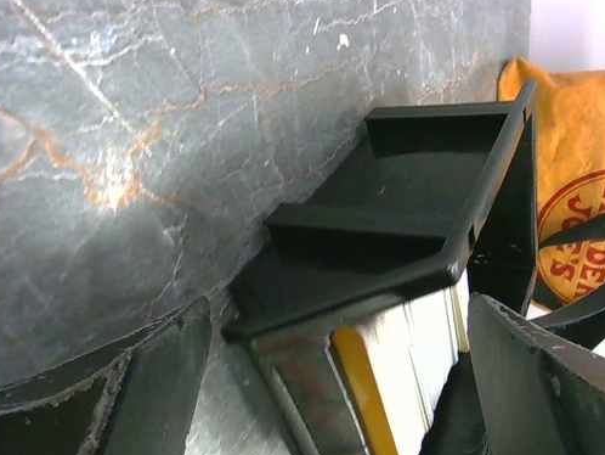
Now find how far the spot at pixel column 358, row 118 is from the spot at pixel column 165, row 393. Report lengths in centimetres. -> Around 17.0 cm.
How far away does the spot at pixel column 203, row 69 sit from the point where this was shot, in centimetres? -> The camera is 15.5 cm from the spot at pixel column 203, row 69.
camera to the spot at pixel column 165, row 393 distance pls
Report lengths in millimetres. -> The camera is 111 mm from the spot at pixel column 165, row 393.
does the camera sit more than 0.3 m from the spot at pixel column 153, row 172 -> No
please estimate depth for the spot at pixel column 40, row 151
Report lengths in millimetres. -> Close to 116 mm.
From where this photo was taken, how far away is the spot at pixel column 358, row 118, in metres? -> It's about 0.241 m away.
